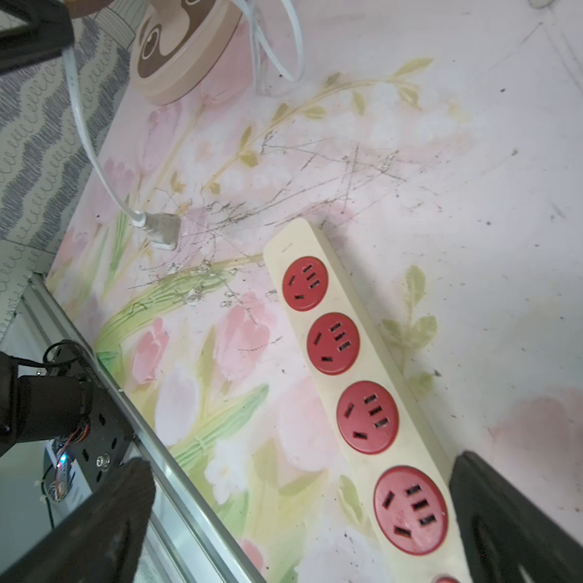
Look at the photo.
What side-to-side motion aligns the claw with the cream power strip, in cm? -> I'd say 5.4 cm to the right.
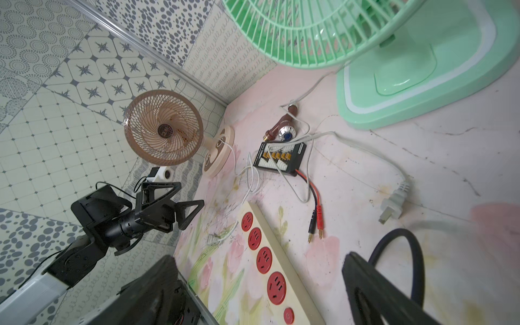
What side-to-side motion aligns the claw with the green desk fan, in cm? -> I'd say 21.3 cm to the right.
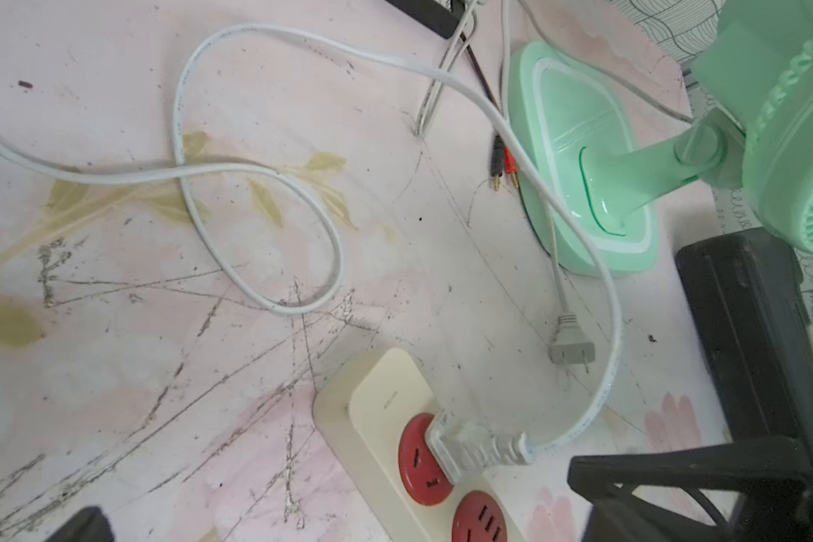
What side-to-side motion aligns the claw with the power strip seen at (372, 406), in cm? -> I'd say 0.9 cm to the right.
